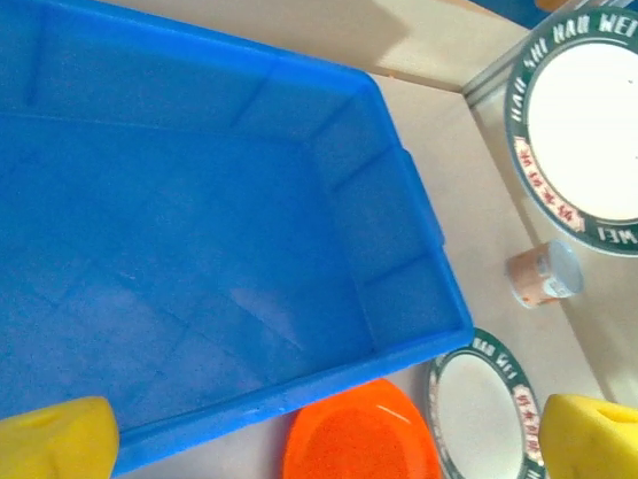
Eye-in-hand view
Q1. Who is nearer to the camera, the point at [203, 9] or the bin at pixel [411, 206]?
A1. The bin at pixel [411, 206].

